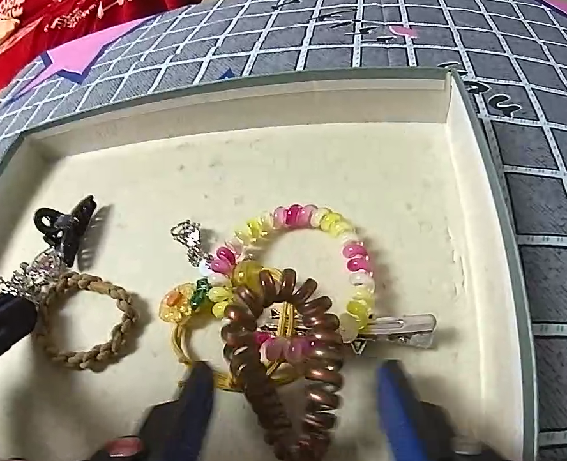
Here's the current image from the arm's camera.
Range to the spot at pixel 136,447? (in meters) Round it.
0.07
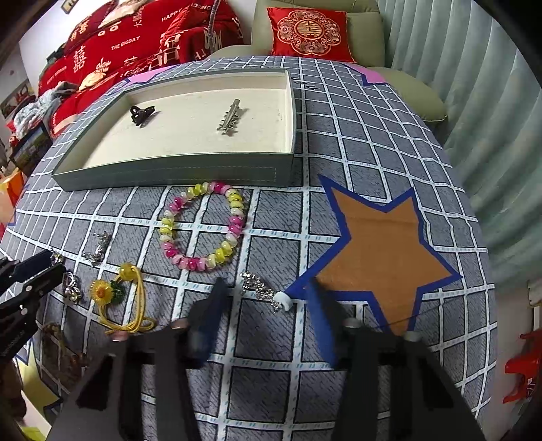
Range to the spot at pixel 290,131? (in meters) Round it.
0.16
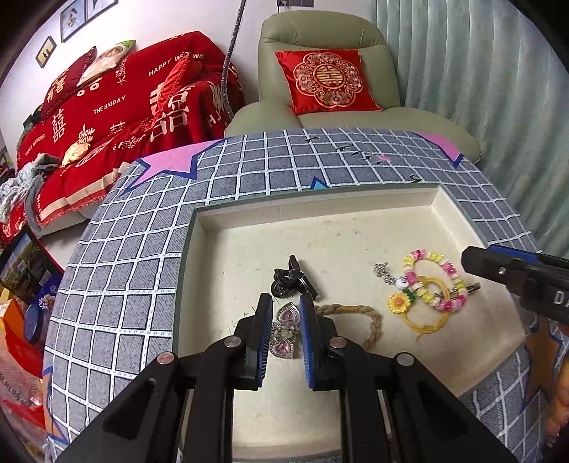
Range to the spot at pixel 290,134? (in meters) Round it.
0.39
